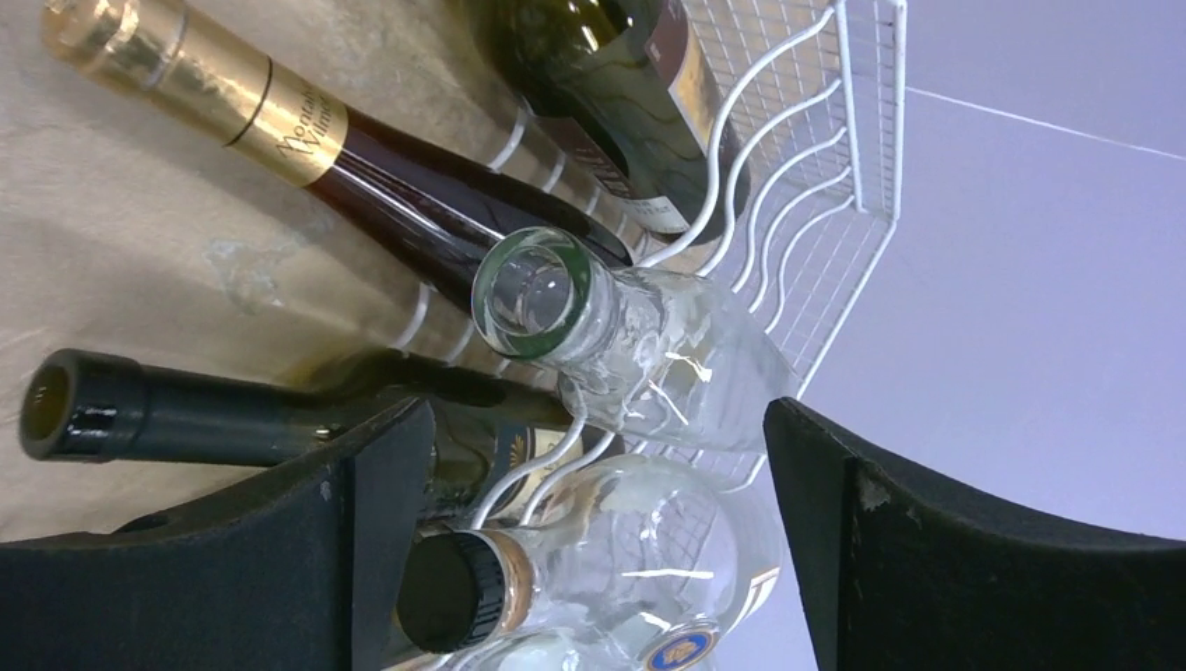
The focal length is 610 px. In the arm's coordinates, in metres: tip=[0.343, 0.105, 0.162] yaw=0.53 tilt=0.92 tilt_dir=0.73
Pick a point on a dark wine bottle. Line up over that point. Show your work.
Dark wine bottle: at (112, 408)
Spot straight below the gripper: (270, 214)
Error right in the picture ~ -0.075 m
Error up in the picture ~ -0.006 m
Picture right, in the arm's axes = (cos(yaw), sin(yaw)) = (cos(0.53), sin(0.53)) = (0.863, 0.506)
Picture up, in the arm's axes = (-sin(yaw), cos(yaw)) = (-0.506, 0.863)
Move = error right * picture right + error up * picture up = -0.075 * (0.863, 0.506) + (-0.006) * (-0.506, 0.863) = (-0.062, -0.043) m
New position = tip + move = (0.343, 0.105) + (-0.062, -0.043) = (0.281, 0.062) m
Length of the move = sqrt((-0.062)**2 + (-0.043)**2) = 0.075 m
Lined up before the move (within 0.02 m)? 0.075 >= 0.02, so no
